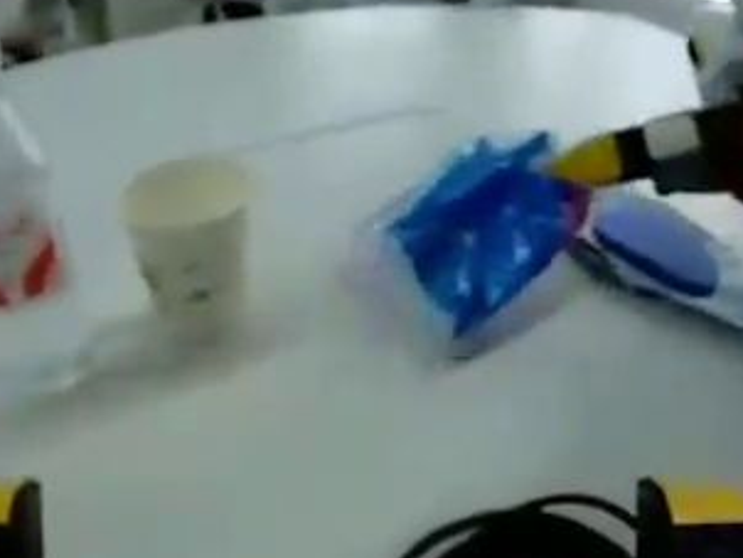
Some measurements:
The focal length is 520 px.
> To bring the small blue packet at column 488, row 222 to the paper cup, is the motion to the right or to the left in the image?
a. right
b. left
b.
> Based on the photo, is the paper cup narrow enough to grip with fingers that open to 4 inches?
a. Yes
b. No
a.
